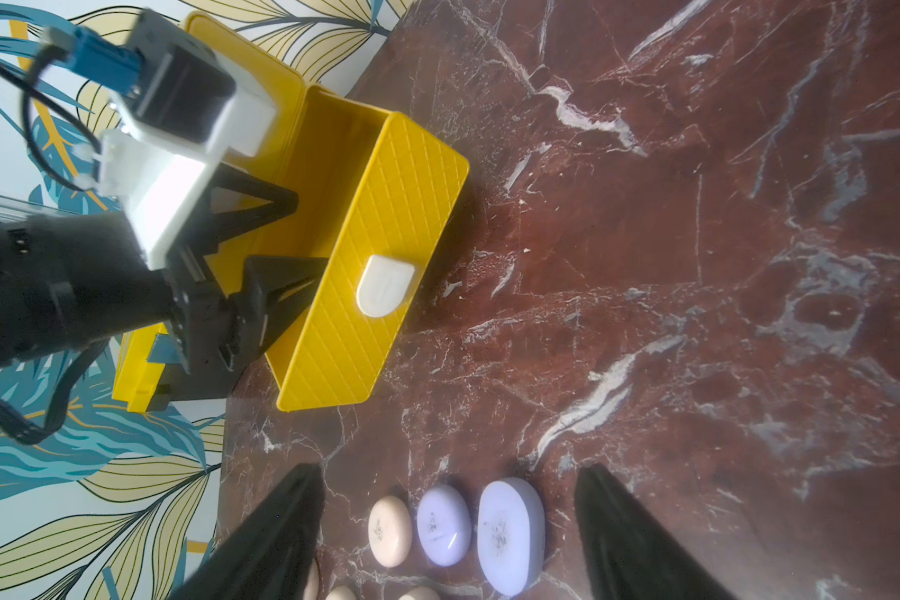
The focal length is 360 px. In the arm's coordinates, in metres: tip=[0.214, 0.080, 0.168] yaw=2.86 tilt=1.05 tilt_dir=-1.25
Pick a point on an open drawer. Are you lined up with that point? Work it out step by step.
Open drawer: at (387, 195)
Spot straight below the gripper: (647, 445)
Offset right in the image ≈ -0.079 m
Offset up in the image ≈ 0.126 m
Image right, in the arm's axes = (cos(yaw), sin(yaw)) = (cos(2.86), sin(2.86)) = (-0.961, 0.278)
Image up, in the arm's axes = (-sin(yaw), cos(yaw)) = (-0.278, -0.961)
Move = offset right * image right + offset up * image up = -0.079 * (-0.961, 0.278) + 0.126 * (-0.278, -0.961) = (0.041, -0.143) m
New position = tip + move = (0.214, 0.080) + (0.041, -0.143) = (0.255, -0.063) m
Distance to move = sqrt(0.041^2 + (-0.143)^2) = 0.149 m
Lined up (within 0.02 m)? 0.149 >= 0.02, so no
